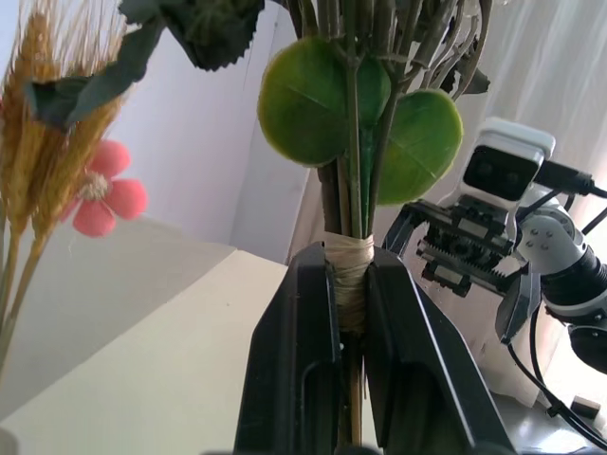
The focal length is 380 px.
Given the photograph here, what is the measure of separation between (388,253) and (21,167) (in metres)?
0.15

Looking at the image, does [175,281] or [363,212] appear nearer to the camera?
[363,212]

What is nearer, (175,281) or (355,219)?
(355,219)

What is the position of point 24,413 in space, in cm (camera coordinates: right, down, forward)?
(-23.0, 15.3, 30.6)

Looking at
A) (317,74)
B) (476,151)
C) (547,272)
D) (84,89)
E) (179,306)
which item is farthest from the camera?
(179,306)

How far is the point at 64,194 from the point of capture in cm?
15.5

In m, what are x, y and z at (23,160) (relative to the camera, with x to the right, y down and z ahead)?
(-0.110, -0.027, 0.146)

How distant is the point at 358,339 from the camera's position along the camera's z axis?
7.9 cm

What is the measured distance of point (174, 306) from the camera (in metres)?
0.53

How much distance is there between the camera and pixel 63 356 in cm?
37.6

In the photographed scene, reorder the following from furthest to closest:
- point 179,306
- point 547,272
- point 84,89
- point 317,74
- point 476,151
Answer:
point 179,306 → point 547,272 → point 476,151 → point 84,89 → point 317,74

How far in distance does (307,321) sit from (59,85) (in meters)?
0.11

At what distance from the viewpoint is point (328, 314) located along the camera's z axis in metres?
0.07

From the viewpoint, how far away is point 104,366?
1.245 ft

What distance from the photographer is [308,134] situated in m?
0.07

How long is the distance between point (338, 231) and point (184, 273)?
59.3 centimetres

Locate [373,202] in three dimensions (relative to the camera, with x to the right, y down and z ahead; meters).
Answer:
(0.014, -0.005, 0.075)

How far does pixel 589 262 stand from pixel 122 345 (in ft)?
1.56

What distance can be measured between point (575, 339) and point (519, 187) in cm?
22.6

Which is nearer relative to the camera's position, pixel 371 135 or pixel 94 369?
pixel 371 135

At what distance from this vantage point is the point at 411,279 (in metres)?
0.07

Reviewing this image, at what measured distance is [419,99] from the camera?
7.5 centimetres

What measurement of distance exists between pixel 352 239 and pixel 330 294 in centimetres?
1.4
